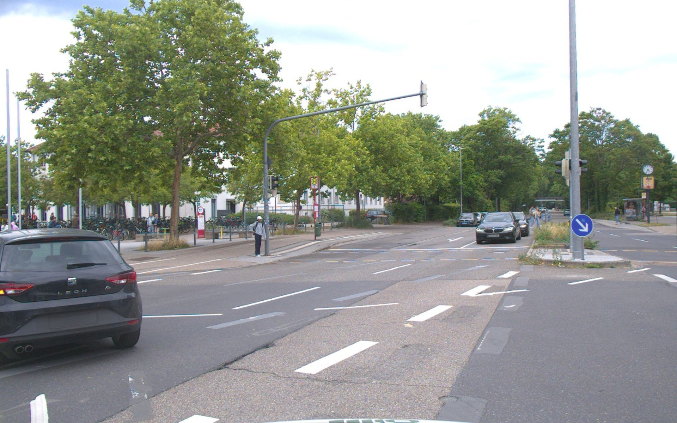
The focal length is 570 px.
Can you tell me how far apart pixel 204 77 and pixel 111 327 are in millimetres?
17955

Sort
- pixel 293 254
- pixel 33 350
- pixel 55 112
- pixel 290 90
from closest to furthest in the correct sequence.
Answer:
1. pixel 33 350
2. pixel 55 112
3. pixel 293 254
4. pixel 290 90

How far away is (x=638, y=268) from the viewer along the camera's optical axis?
49.1ft

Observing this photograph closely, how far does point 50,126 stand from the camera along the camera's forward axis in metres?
22.2

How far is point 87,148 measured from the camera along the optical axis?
68.4ft

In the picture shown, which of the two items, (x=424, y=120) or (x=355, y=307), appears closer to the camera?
(x=355, y=307)

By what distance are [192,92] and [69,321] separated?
1740 centimetres

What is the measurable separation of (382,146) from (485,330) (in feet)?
132

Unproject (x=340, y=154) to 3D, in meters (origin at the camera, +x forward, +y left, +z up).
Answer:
(38.32, 0.22, 3.41)

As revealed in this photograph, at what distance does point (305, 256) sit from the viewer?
81.1 ft

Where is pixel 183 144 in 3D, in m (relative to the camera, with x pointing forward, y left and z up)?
(26.88, 7.59, 2.87)

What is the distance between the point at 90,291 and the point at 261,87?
59.8 feet

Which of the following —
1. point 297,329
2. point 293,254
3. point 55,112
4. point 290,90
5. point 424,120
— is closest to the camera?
point 297,329

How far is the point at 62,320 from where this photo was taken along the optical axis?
5.41m

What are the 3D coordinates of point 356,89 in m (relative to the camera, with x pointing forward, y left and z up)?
(51.26, -1.13, 10.18)

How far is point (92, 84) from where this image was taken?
2376cm

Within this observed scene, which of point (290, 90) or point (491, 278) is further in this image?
point (290, 90)

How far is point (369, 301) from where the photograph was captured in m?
10.4

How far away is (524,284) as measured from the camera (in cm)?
1205

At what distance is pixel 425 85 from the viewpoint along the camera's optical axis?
21854 mm

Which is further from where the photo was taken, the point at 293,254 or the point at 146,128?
the point at 293,254

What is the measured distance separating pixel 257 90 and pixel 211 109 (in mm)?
3031

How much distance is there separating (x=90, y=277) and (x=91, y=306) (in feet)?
1.03
